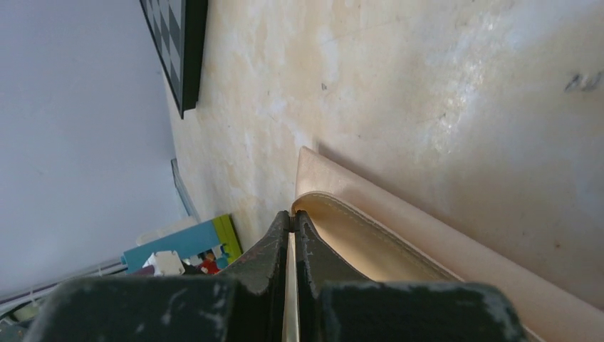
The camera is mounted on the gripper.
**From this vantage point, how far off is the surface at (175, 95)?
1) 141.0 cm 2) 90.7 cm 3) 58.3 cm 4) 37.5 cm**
4

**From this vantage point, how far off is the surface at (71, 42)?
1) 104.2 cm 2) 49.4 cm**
2

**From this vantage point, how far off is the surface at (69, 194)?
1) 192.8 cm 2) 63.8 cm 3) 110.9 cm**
2

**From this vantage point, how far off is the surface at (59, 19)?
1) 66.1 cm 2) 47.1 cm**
2

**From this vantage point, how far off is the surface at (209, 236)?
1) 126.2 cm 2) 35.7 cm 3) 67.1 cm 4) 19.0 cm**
2

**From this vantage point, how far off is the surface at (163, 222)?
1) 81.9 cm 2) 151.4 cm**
1

